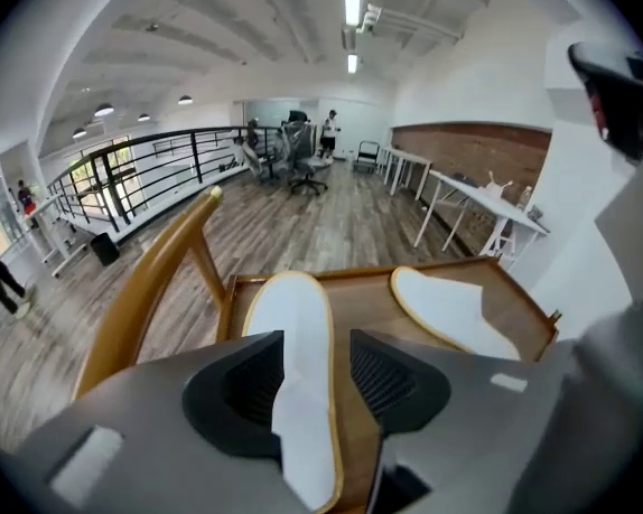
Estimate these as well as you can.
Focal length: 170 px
**The wooden chair seat at (371,296) and the spot at pixel (450,139): distance?**
Around 9.7 feet.

**Which of the two, the spot at pixel (438,170) or the wooden chair seat at (371,296), is further from the camera?**
The spot at pixel (438,170).

**Is it the case that the spot at pixel (450,139) is closer to the camera than the spot at pixel (352,390)?**
No.

**How far would I have to move to get from the spot at pixel (409,251) to the spot at pixel (183,348) in a straight line?**
Around 6.2 feet.

**Let me check the distance from the spot at pixel (438,170) to the spot at pixel (352,390).**
Around 10.2 feet.

**the spot at pixel (432,152) further than 16 feet from cam**
No.

**Tell me the distance from the camera to the spot at pixel (345,218).**
Around 6.3 feet.

**Quick sanity check: the spot at pixel (409,251) more than 2.8 feet out from the camera?**
Yes.

